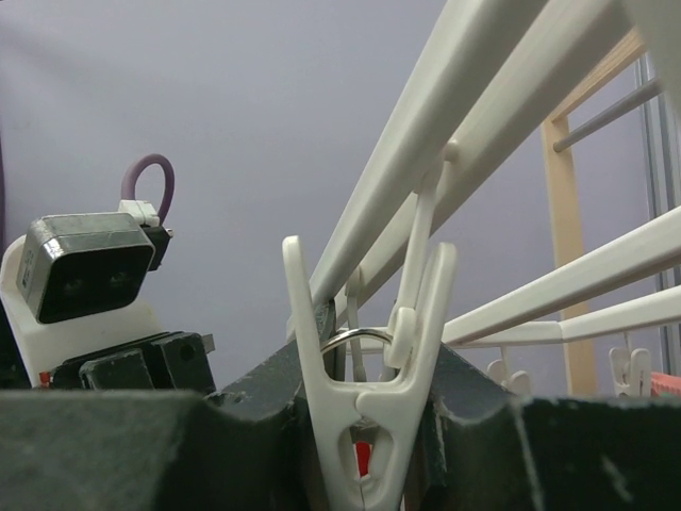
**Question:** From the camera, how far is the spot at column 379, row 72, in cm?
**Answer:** 67.8 centimeters

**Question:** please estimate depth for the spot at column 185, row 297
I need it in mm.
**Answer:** 721 millimeters

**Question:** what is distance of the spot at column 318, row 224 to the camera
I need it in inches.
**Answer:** 27.1 inches

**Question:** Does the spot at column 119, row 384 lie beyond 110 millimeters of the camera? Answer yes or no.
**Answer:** Yes

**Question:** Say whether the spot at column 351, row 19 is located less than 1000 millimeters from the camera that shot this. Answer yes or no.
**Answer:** Yes

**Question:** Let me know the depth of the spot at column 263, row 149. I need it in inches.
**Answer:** 27.7 inches

